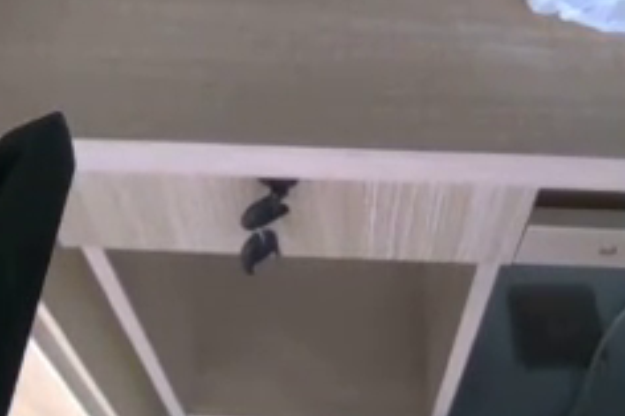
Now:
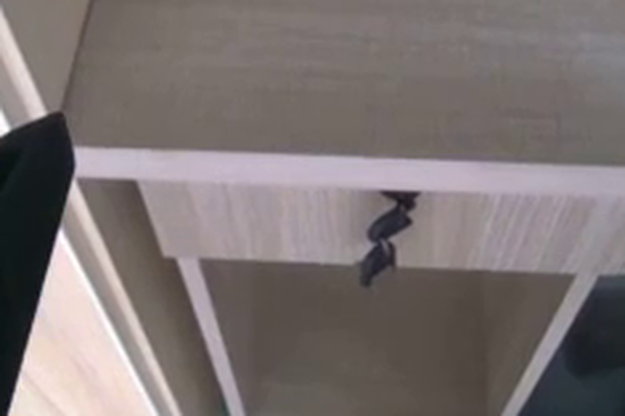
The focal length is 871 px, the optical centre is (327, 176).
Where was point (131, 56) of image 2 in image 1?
[11, 46]
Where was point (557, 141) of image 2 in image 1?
[424, 128]
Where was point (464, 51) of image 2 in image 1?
[341, 40]
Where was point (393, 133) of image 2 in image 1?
[262, 120]
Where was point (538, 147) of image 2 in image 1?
[405, 133]
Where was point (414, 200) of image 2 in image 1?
[290, 187]
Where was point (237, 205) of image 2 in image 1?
[123, 193]
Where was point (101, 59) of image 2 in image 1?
out of view
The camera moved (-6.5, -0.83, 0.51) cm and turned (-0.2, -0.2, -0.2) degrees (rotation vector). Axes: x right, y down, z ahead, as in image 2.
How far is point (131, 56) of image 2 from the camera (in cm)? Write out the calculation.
Match in image 1: (11, 46)
Lens distortion: small
Corrected for the turn = (11, 46) rotated by (0.2, 0.2, 0.2) degrees = (15, 42)
Shift in x = 15 - 131 = -116 px
Pixels from centre = 15 - 327 = -312 px
Depth = (focal length · move right - pixels from centre · move ahead) / shift = (871 · (-6.5) - (-312) · 0.51) / (-116) = (-5661.5 - (-159.12)) / (-116) = -5502.38 / (-116) = 47.4 cm
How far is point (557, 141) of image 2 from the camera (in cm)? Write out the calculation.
Match in image 1: (424, 128)
Lens distortion: small
Corrected for the turn = (424, 128) rotated by (0.2, 0.2, 0.2) degrees = (427, 125)
Shift in x = 427 - 557 = -130 px
Pixels from centre = 427 - 327 = 100 px
Depth = (focal length · move right - pixels from centre · move ahead) / shift = (871 · (-6.5) - 100 · 0.51) / (-130) = (-5661.5 - 51) / (-130) = -5712.5 / (-130) = 43.9 cm
